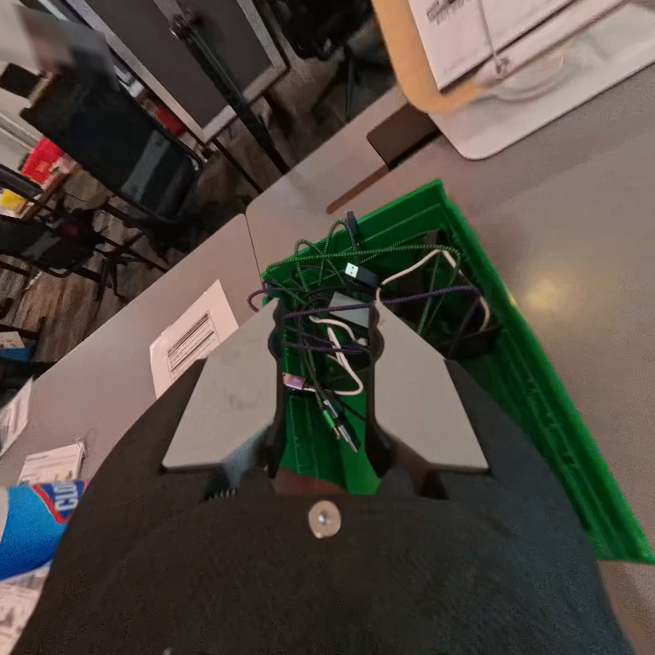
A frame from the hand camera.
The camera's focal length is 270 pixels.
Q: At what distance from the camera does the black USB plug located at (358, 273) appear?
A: 10.7 inches
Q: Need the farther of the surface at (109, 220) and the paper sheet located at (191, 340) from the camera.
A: the surface at (109, 220)
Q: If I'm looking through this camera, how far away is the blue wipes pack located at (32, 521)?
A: 10.5 inches
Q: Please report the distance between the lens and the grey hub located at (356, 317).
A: 10.7 inches
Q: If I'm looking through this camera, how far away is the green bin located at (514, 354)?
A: 8.3 inches
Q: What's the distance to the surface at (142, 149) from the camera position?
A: 56.7 inches
